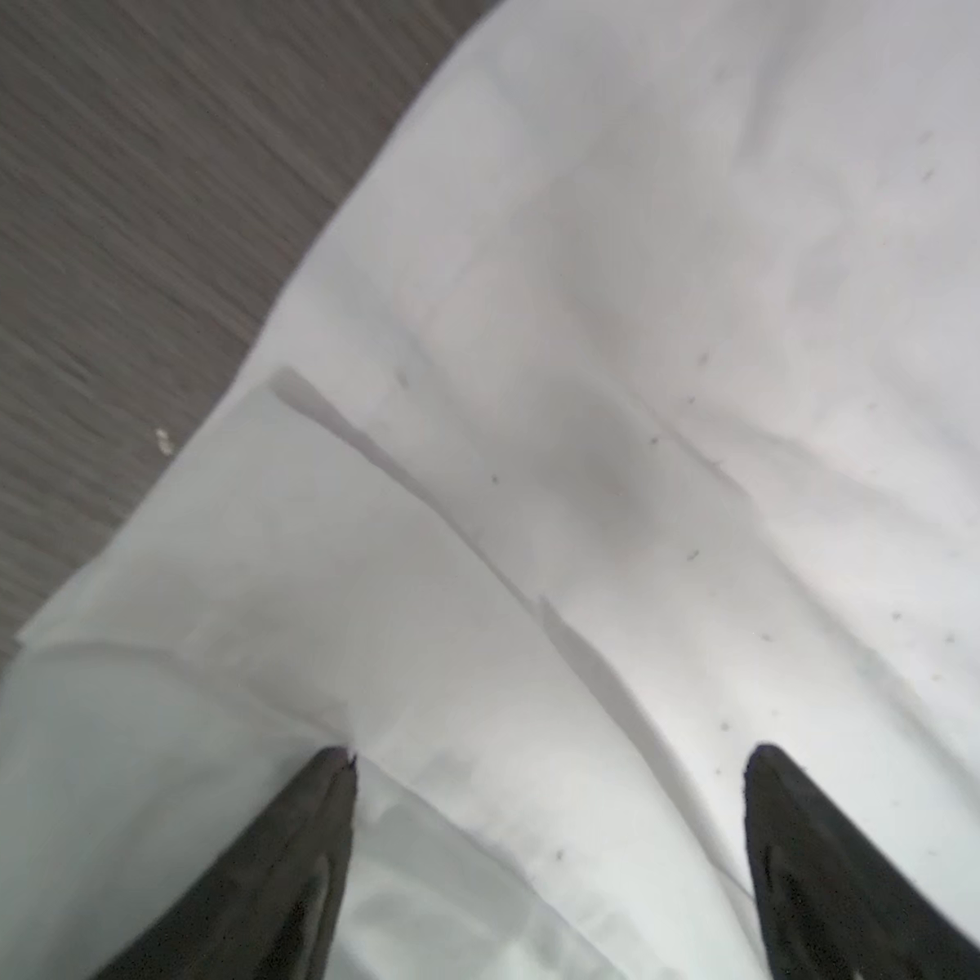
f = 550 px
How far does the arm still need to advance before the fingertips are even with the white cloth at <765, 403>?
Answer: Roughly 6.2cm ahead of the tips.
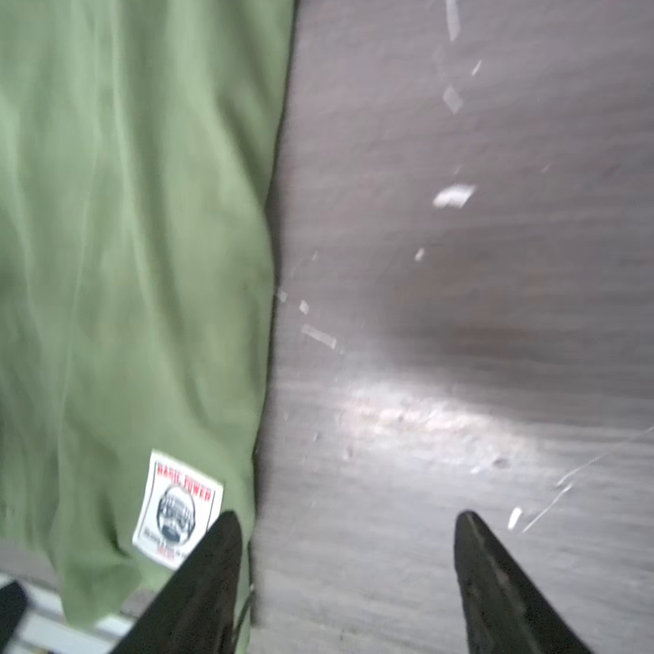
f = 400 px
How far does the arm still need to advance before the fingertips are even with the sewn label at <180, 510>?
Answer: Roughly 7.3cm ahead of the tips.
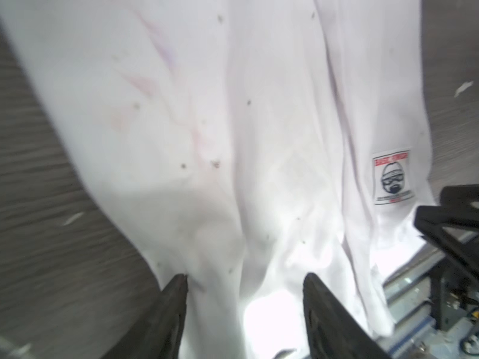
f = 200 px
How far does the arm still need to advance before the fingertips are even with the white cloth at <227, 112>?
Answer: Roughly 4.1cm ahead of the tips.
